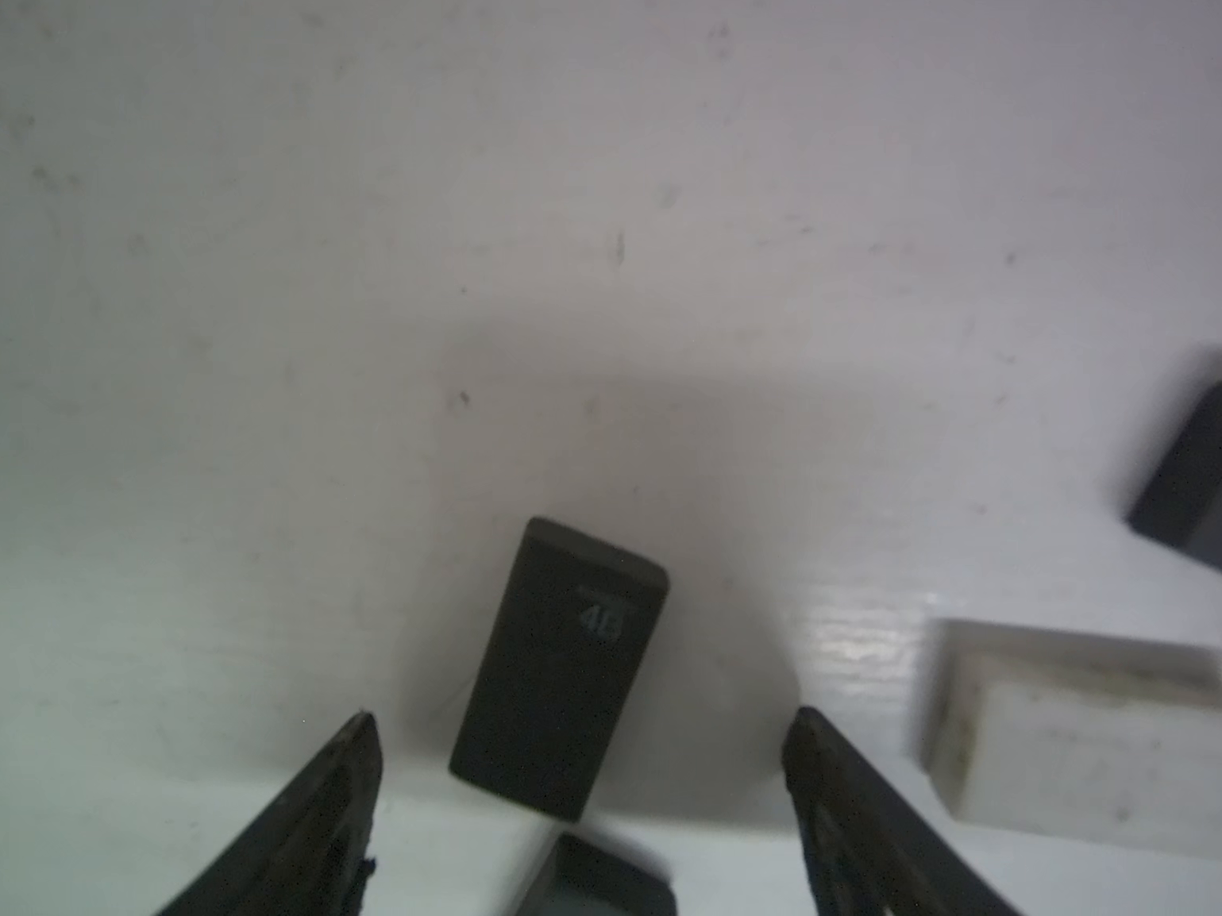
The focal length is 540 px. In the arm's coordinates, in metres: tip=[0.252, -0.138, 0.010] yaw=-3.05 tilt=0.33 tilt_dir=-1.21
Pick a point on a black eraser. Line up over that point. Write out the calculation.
Black eraser: pixel (586, 885)
Where the gripper would land: (585, 740)
Offset right in the image ≈ 0.001 m
Offset up in the image ≈ -0.023 m
Image right, in the arm's axes = (cos(yaw), sin(yaw)) = (cos(-3.05), sin(-3.05)) = (-0.996, -0.091)
Image up, in the arm's axes = (-sin(yaw), cos(yaw)) = (0.091, -0.996)
Move = offset right * image right + offset up * image up = 0.001 * (-0.996, -0.091) + (-0.023) * (0.091, -0.996) = (-0.003, 0.023) m
New position = tip + move = (0.252, -0.138) + (-0.003, 0.023) = (0.249, -0.115) m
Distance to move = sqrt((-0.003)^2 + 0.023^2) = 0.023 m
Lined up before moving (within 0.02 m)? 0.023 >= 0.02, so no
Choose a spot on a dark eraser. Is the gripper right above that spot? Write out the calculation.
Dark eraser: pixel (580, 607)
Where the gripper would land: (585, 740)
Offset right in the image ≈ 0.000 m
Offset up in the image ≈ 0.026 m
Image right, in the arm's axes = (cos(yaw), sin(yaw)) = (cos(-3.05), sin(-3.05)) = (-0.996, -0.091)
Image up, in the arm's axes = (-sin(yaw), cos(yaw)) = (0.091, -0.996)
Move = offset right * image right + offset up * image up = 0.000 * (-0.996, -0.091) + 0.026 * (0.091, -0.996) = (0.002, -0.026) m
New position = tip + move = (0.252, -0.138) + (0.002, -0.026) = (0.254, -0.164) m
Distance to move = sqrt(0.002^2 + (-0.026)^2) = 0.026 m
Lined up (within 0.02 m)? 0.026 >= 0.02, so no
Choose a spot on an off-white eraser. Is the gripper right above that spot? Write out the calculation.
Off-white eraser: pixel (1131, 759)
Where the gripper would land: (585, 740)
Offset right in the image ≈ 0.083 m
Offset up in the image ≈ 0.007 m, ignoring height (the point only appears below the landing spot because of the viewpoint)
Image right, in the arm's axes = (cos(yaw), sin(yaw)) = (cos(-3.05), sin(-3.05)) = (-0.996, -0.091)
Image up, in the arm's axes = (-sin(yaw), cos(yaw)) = (0.091, -0.996)
Move = offset right * image right + offset up * image up = 0.083 * (-0.996, -0.091) + 0.007 * (0.091, -0.996) = (-0.082, -0.015) m
New position = tip + move = (0.252, -0.138) + (-0.082, -0.015) = (0.170, -0.153) m
Distance to move = sqrt((-0.082)^2 + (-0.015)^2) = 0.083 m
Lined up (within 0.02 m)? 0.083 >= 0.02, so no
